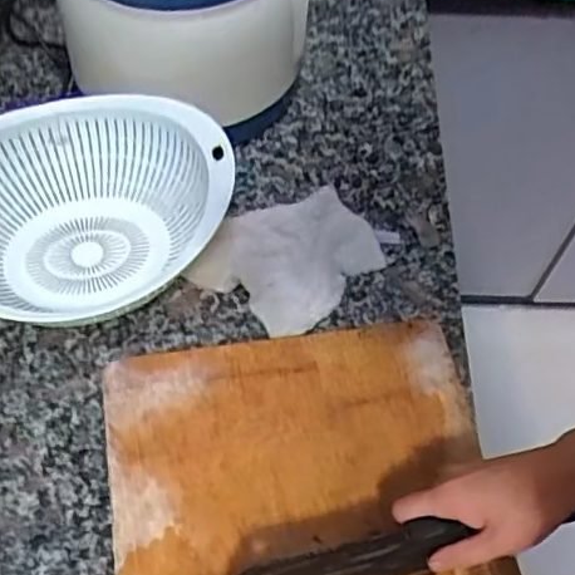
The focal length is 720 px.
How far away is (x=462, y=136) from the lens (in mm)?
1089

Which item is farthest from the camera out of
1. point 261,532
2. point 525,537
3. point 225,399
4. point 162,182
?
point 162,182

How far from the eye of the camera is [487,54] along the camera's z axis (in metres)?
0.991

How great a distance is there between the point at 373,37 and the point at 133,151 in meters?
0.338

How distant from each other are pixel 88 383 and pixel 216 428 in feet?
0.400

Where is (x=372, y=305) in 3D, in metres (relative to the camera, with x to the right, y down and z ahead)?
(0.076, 0.018, 0.667)

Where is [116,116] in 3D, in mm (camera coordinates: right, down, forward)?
(-159, -156, 679)

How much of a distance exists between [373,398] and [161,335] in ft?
0.629

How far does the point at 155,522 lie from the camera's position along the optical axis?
1.697 feet

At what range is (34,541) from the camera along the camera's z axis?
52.5 centimetres

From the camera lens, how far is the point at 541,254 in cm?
139.1

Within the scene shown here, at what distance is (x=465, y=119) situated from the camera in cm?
106.5

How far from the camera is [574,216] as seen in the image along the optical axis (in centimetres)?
130.7

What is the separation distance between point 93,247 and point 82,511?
248mm

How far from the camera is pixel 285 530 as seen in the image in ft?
1.726

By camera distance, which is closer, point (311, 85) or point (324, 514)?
point (324, 514)

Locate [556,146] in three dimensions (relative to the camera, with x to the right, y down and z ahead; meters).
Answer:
(0.407, -0.210, 1.167)

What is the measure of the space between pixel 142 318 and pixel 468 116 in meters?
0.628

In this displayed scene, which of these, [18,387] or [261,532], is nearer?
[261,532]

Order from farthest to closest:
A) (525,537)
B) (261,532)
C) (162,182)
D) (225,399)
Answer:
(162,182) → (225,399) → (261,532) → (525,537)

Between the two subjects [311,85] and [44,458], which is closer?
[44,458]

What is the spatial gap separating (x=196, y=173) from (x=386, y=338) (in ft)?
0.709

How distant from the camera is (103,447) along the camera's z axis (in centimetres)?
57.4
